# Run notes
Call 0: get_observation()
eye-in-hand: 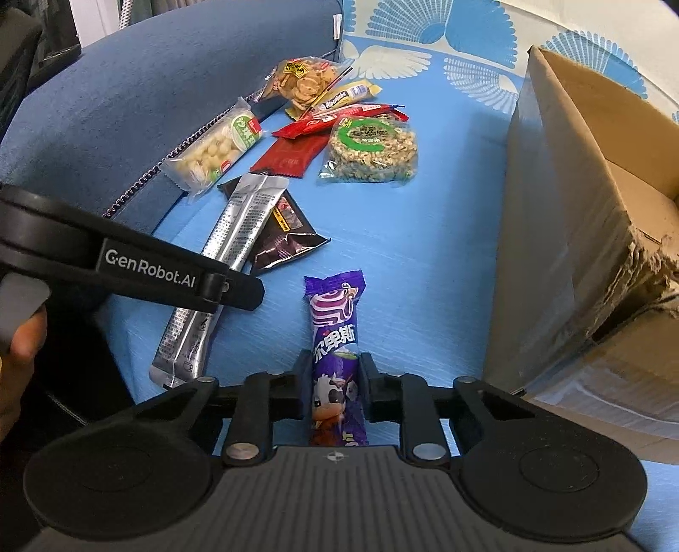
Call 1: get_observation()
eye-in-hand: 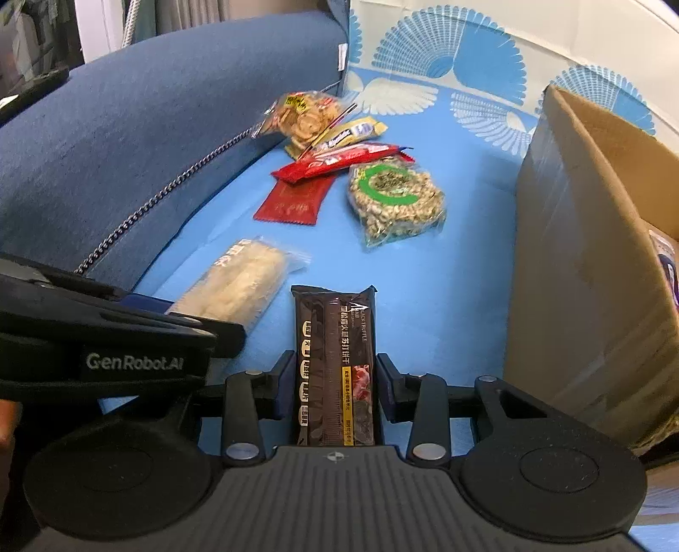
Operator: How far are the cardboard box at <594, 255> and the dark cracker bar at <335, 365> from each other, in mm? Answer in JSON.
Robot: {"result_mm": 121}
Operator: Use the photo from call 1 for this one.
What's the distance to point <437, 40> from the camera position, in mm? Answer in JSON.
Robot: {"result_mm": 411}
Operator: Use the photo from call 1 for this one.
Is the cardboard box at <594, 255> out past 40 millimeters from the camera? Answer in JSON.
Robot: {"result": true}
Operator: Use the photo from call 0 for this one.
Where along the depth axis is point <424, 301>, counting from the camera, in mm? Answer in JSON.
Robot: {"result_mm": 200}
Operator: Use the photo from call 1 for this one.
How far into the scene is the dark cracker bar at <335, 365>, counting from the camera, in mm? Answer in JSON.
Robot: {"result_mm": 136}
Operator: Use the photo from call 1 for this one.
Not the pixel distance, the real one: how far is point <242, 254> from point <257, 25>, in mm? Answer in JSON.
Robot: {"result_mm": 340}
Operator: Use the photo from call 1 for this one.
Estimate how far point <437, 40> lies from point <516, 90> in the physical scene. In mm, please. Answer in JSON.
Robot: {"result_mm": 161}
